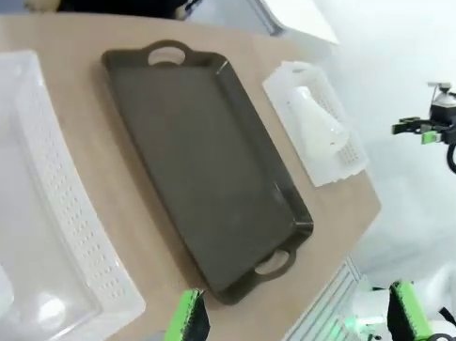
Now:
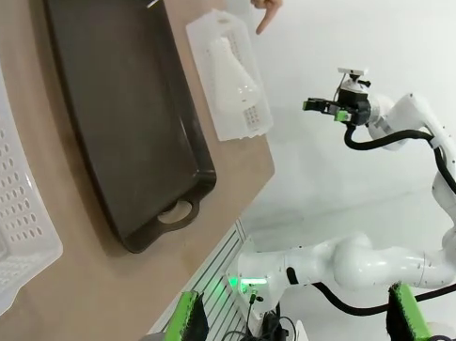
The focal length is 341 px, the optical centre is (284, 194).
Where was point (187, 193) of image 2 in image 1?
[284, 243]
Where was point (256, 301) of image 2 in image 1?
[373, 339]
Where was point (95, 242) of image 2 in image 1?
hidden
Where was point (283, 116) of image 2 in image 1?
[387, 150]
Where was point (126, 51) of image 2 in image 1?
[202, 118]
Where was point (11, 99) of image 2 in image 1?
[94, 179]
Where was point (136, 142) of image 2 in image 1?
[225, 201]
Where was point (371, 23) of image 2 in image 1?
[449, 36]
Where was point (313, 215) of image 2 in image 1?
[433, 244]
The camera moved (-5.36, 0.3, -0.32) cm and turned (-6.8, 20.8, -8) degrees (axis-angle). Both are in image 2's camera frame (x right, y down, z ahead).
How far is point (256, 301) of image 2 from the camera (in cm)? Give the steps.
Same point in image 1: (373, 339)
Lens distortion: too large to triangulate
Depth by eye ≈ 101.3 cm
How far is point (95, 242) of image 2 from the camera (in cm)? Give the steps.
Same point in image 1: hidden, so can't triangulate
Depth by eye ≈ 35.0 cm
